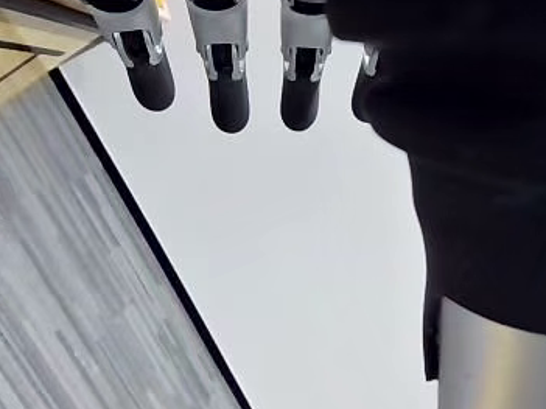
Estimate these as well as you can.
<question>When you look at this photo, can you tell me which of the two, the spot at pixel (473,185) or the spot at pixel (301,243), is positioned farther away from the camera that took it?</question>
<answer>The spot at pixel (301,243).</answer>
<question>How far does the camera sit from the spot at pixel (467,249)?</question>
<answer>7.9 centimetres.</answer>
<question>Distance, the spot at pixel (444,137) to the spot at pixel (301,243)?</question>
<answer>171.6 centimetres.</answer>
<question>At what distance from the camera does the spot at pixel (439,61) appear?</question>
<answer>5.5 centimetres.</answer>
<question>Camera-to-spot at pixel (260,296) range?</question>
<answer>183.2 centimetres.</answer>
